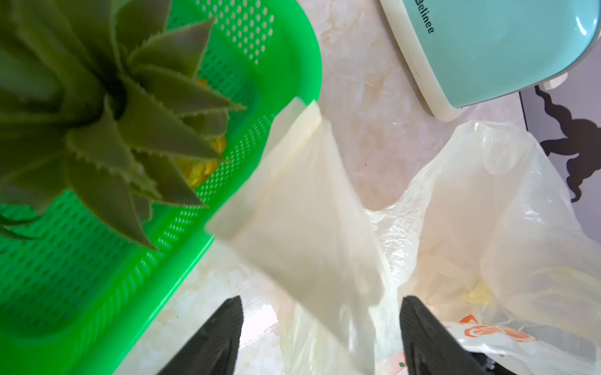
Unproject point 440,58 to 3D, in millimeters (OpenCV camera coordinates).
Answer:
(185, -160, 295)

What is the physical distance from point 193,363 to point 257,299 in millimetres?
238

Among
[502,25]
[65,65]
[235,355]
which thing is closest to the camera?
[65,65]

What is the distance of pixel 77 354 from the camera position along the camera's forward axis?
0.193 metres

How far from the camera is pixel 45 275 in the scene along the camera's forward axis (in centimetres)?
22.8

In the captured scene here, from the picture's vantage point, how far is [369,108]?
0.323 metres

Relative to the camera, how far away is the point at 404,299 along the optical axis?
0.290 ft

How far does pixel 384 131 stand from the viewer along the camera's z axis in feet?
1.089

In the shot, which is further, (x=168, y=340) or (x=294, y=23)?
(x=168, y=340)

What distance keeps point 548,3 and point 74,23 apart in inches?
12.98

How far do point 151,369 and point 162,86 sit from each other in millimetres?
287

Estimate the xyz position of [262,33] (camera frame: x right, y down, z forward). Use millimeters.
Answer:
(-35, -136, 222)

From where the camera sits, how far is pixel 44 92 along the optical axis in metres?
0.074

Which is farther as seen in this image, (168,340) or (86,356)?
(168,340)

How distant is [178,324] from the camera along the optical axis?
10.51 inches

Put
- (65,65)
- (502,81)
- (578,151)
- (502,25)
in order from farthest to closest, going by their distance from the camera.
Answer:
(578,151) → (502,81) → (502,25) → (65,65)

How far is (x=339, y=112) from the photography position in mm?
310

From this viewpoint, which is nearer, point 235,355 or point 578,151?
point 235,355

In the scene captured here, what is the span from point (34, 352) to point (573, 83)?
0.830 metres

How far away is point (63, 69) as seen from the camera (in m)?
0.070

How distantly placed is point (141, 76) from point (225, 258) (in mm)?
221

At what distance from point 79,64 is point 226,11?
0.198 meters

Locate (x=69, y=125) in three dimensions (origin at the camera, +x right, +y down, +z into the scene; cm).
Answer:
(-7.3, -1.9, 8.2)
